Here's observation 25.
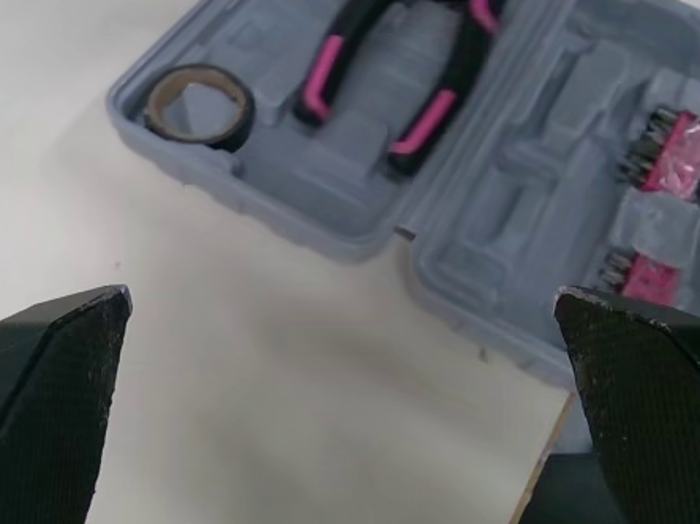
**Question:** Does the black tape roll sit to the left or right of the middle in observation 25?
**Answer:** Left.

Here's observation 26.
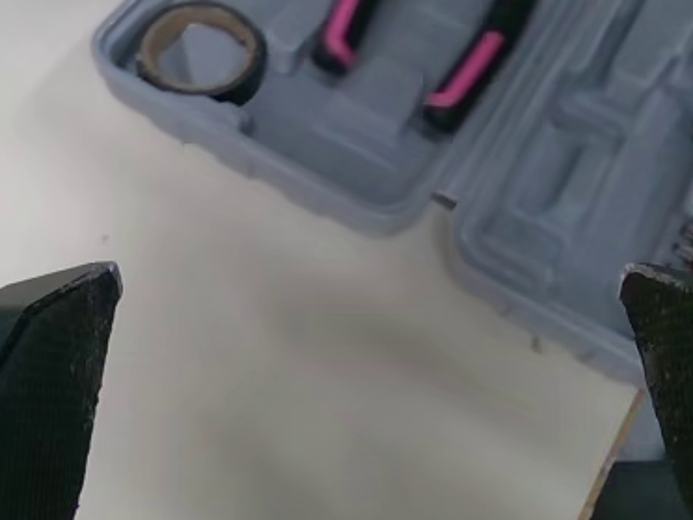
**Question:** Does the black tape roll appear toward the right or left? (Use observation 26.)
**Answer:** Left.

